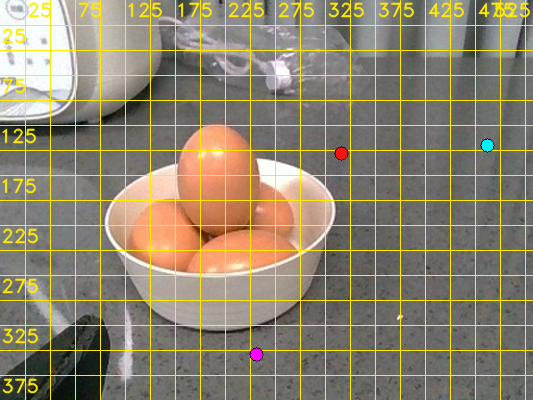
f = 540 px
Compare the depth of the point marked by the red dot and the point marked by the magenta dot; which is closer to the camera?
The point marked by the magenta dot

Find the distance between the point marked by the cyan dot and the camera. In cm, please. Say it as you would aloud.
Forty-six centimetres

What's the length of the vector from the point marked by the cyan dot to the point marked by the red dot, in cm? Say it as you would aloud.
Thirteen centimetres

